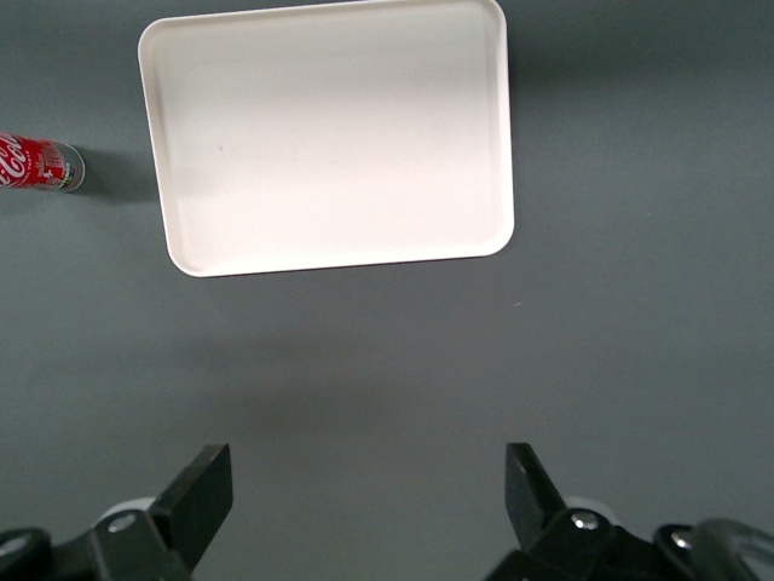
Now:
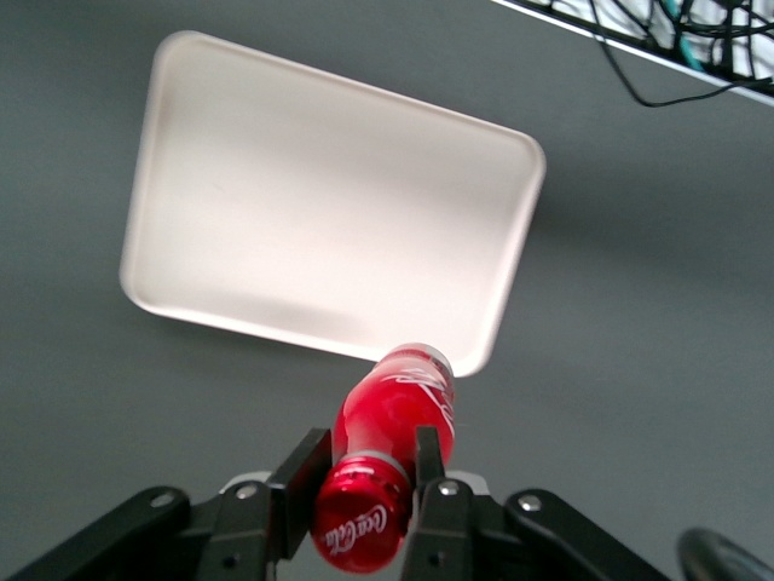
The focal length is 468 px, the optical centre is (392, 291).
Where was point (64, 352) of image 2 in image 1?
[143, 334]
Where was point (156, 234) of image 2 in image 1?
[183, 206]
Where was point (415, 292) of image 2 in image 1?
[424, 184]
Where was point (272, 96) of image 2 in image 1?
[239, 50]
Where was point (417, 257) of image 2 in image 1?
[415, 150]
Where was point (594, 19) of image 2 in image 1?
out of view
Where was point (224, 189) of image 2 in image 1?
[225, 147]
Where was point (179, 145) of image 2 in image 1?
[178, 123]
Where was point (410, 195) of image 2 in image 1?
[388, 94]
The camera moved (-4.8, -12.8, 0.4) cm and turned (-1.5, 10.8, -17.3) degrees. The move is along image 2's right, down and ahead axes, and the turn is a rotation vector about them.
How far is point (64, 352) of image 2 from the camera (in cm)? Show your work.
Match in image 1: (143, 334)
Lens distortion: small
With the camera's turn undone = (143, 334) rotated by (1.5, -10.8, 17.3) degrees = (17, 226)
Shift in y = 226 - 352 = -126 px
Pixels from centre = 226 - 291 = -65 px
Depth = (focal length * move down - pixels from centre * move ahead) / shift = (468 * (-12.8) - (-65) * 0.4) / (-126) = (-5990.4 - (-26)) / (-126) = -5964.4 / (-126) = 47.3 cm
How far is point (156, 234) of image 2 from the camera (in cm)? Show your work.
Match in image 1: (183, 206)
Lens distortion: small
With the camera's turn undone = (183, 206) rotated by (1.5, -10.8, 17.3) degrees = (108, 104)
Shift in y = 104 - 234 = -130 px
Pixels from centre = 104 - 291 = -187 px
Depth = (focal length * move down - pixels from centre * move ahead) / shift = (468 * (-12.8) - (-187) * 0.4) / (-130) = (-5990.4 - (-74.8)) / (-130) = -5915.6 / (-130) = 45.5 cm
